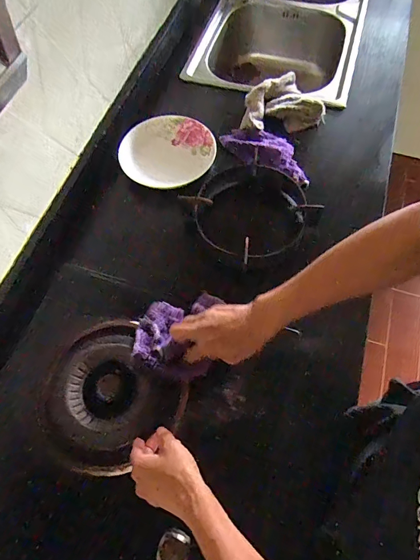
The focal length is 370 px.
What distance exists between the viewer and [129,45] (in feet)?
2.600

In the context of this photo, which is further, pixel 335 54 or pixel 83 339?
pixel 335 54

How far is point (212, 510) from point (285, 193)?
1.793 ft

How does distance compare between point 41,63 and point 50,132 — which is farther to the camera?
point 50,132

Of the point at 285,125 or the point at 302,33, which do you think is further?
the point at 302,33

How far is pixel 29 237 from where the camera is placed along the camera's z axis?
65.3 centimetres

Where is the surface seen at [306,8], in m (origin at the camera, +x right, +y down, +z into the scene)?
(0.288, -0.810, 1.093)

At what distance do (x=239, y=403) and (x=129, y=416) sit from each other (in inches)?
6.32

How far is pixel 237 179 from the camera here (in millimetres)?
713

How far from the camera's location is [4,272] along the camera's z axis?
1.973ft

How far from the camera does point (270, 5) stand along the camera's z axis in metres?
1.117

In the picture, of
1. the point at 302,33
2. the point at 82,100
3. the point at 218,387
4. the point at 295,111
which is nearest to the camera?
the point at 218,387

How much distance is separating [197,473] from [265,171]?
519 millimetres

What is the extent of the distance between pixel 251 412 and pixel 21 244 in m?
0.466

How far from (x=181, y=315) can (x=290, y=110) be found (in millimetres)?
555

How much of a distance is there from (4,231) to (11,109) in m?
0.179

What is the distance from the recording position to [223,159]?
80.6 cm

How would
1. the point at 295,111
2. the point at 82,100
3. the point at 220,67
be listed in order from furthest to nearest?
the point at 220,67, the point at 295,111, the point at 82,100

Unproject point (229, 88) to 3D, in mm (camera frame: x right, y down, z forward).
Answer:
(47, -475, 908)

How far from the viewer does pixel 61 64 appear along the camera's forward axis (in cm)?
60.8

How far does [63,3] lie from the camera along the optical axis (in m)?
0.580

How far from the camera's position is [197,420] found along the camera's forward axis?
0.528m

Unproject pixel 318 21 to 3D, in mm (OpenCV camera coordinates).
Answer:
(325, -779, 1104)
